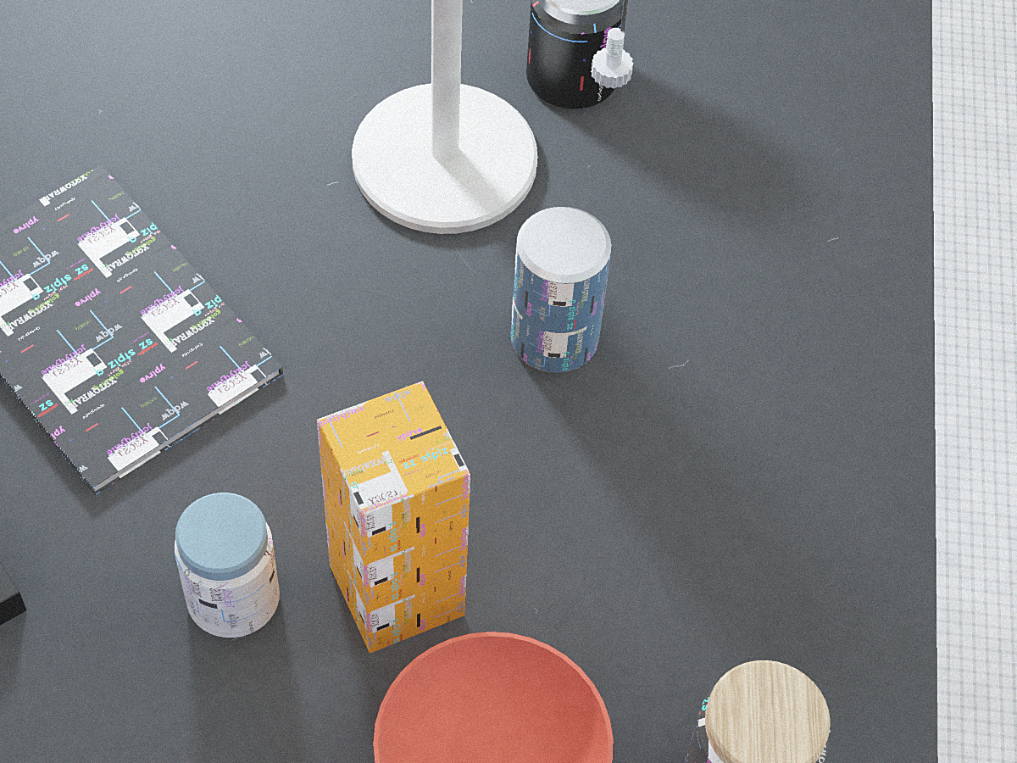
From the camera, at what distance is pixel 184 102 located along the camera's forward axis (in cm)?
155.6

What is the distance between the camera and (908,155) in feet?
5.097

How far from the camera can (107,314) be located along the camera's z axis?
142.8 centimetres

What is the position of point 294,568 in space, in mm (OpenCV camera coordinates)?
(-148, 129, 1335)

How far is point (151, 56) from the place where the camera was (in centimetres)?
158.0

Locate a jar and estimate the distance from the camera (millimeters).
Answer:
[226, 565], 1224 millimeters

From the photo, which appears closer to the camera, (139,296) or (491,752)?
(491,752)

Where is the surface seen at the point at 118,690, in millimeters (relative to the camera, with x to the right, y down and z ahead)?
(-259, 205, 1281)

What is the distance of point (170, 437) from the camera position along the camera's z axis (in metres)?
1.374

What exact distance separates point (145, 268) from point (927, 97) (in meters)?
0.649

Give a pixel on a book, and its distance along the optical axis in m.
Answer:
[114,331], 1.421 m

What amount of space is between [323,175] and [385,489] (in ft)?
1.450

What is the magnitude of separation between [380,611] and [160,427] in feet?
0.775

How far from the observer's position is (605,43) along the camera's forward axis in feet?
4.933

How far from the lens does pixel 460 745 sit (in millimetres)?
1265

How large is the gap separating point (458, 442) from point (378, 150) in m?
0.266

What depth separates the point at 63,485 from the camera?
4.472 feet

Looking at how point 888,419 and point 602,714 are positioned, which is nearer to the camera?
point 602,714
